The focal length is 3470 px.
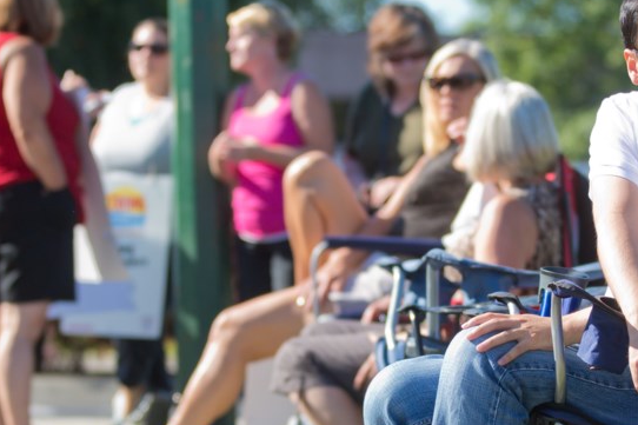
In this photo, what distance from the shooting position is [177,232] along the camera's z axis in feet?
54.6

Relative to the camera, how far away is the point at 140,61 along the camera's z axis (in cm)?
1793

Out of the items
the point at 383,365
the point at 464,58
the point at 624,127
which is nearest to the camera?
the point at 624,127

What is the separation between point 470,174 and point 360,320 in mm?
1930

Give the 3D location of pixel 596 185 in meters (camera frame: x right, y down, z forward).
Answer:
(0.67, -0.07, 8.40)

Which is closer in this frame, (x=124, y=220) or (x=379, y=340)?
(x=379, y=340)

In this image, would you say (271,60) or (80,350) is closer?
(271,60)

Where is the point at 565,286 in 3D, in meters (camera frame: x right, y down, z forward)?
(0.56, 0.17, 7.94)

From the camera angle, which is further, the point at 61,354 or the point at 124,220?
the point at 61,354

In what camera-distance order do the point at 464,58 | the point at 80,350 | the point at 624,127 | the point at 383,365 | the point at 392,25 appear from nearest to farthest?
the point at 624,127
the point at 383,365
the point at 464,58
the point at 392,25
the point at 80,350

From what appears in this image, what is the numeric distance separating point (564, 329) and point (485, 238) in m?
2.17

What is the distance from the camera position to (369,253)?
13717 mm

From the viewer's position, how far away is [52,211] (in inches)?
620

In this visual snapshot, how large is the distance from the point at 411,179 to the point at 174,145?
347 centimetres

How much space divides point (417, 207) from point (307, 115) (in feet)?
8.82

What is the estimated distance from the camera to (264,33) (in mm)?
16181

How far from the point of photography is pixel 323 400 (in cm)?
1209

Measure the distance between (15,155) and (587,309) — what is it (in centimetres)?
733

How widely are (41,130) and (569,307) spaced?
6.80m

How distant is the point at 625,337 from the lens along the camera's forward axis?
8.25 m

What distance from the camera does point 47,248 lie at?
15.7 metres

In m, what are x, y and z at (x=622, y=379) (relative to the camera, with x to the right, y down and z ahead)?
(0.71, 0.39, 8.17)

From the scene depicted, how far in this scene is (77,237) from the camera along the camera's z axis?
1809cm
